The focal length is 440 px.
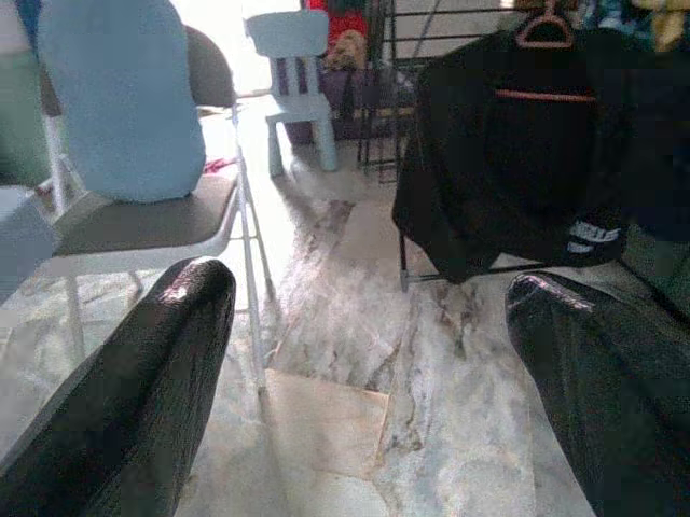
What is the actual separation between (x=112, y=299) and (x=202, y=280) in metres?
1.247

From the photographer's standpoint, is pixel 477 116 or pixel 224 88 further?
pixel 224 88

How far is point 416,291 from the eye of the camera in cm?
119.8

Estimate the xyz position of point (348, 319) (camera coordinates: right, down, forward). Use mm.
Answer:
(2, 154, 1117)

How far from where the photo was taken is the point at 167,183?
874mm

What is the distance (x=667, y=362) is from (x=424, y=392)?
0.926m

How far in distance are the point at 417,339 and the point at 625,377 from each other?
3.341 ft

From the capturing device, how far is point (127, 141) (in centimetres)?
84.8

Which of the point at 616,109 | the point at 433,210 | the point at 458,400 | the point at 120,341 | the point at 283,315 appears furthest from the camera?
the point at 283,315

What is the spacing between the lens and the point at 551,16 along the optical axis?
0.573 metres

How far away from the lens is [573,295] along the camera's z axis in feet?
0.275

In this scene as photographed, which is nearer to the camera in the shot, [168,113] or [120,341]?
[120,341]

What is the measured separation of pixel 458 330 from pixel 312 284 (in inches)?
16.25

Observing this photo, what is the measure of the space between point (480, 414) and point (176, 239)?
2.257 ft

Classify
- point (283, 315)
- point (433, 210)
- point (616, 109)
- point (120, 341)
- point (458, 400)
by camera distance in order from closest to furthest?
point (120, 341) → point (616, 109) → point (433, 210) → point (458, 400) → point (283, 315)

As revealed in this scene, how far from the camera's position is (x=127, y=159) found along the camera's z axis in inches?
33.64

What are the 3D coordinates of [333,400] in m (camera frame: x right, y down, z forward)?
(-0.030, 0.301, 0.931)

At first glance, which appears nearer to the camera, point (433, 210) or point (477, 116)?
point (477, 116)

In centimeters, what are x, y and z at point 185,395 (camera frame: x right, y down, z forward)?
(-2.7, 2.3, 7.2)

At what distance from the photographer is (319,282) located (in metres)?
1.228

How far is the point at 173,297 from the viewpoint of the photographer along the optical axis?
7.8cm

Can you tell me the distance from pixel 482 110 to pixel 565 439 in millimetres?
637

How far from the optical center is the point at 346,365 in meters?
1.002
